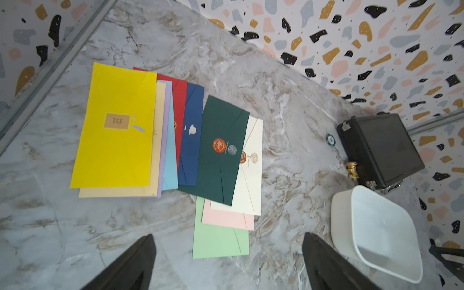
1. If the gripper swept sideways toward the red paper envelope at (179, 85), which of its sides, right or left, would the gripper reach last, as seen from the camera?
left
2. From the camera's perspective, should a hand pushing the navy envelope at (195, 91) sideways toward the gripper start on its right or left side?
left
